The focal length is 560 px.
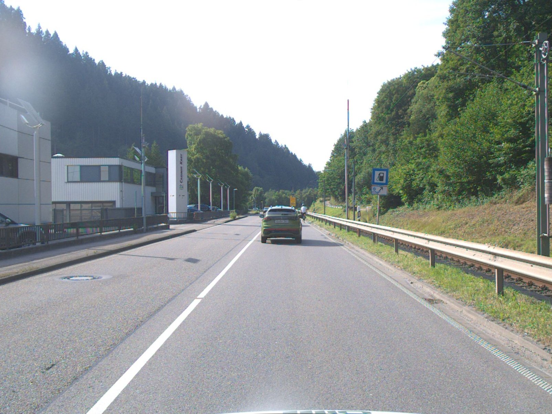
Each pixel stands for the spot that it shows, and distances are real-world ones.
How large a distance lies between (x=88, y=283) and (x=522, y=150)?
29.9 meters

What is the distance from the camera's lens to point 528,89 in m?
20.0

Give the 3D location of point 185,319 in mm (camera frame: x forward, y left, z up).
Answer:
(7617, 1224, -1457)

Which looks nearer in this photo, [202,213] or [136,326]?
[136,326]

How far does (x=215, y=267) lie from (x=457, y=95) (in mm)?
45568

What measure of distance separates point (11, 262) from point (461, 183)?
121 feet

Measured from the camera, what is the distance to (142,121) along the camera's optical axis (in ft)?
96.6

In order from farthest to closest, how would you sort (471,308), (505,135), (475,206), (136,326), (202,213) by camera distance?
(202,213)
(475,206)
(505,135)
(471,308)
(136,326)

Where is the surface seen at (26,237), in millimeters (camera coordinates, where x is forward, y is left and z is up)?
(16550, 7290, -857)

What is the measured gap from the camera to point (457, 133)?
39830 millimetres

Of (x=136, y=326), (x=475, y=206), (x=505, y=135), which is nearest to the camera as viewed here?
(x=136, y=326)

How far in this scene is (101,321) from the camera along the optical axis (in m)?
7.46

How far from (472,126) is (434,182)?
13.6 meters

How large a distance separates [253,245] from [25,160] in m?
19.4

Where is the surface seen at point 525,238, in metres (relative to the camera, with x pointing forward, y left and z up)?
(24.36, -11.11, -1.34)

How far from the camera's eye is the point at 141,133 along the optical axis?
29264 millimetres

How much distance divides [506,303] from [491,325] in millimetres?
870

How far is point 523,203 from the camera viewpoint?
3146 centimetres

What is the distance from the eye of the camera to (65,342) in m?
6.37

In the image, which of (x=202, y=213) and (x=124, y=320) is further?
(x=202, y=213)

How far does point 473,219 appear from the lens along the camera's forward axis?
3584 cm

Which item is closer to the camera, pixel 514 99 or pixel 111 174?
pixel 514 99

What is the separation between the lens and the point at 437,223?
4261 cm
